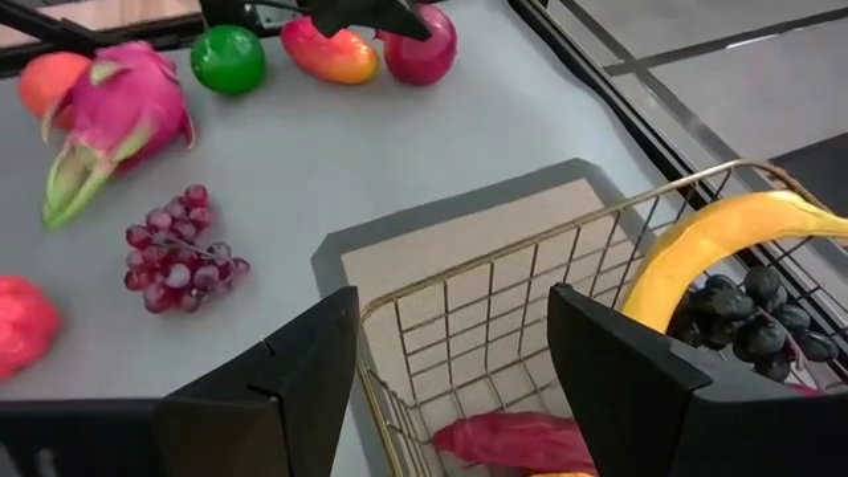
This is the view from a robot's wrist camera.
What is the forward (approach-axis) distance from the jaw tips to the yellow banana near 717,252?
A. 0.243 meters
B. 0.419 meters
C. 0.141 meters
C
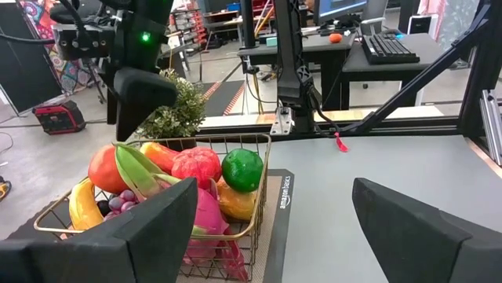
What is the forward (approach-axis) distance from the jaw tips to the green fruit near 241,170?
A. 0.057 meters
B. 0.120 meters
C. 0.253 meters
C
